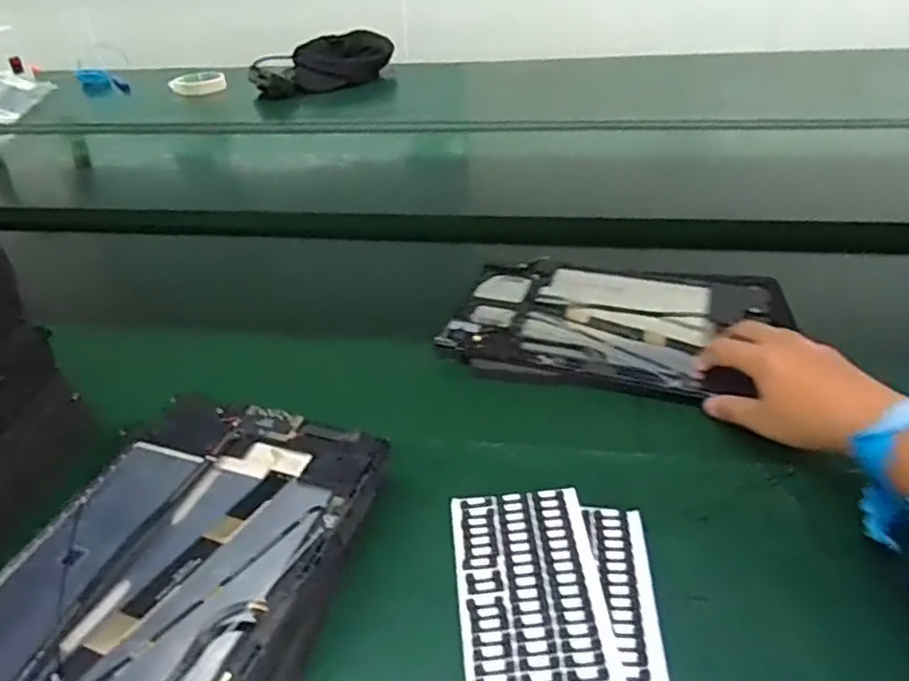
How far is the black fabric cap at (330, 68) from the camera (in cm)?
117.4
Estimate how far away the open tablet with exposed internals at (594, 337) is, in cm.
51.3
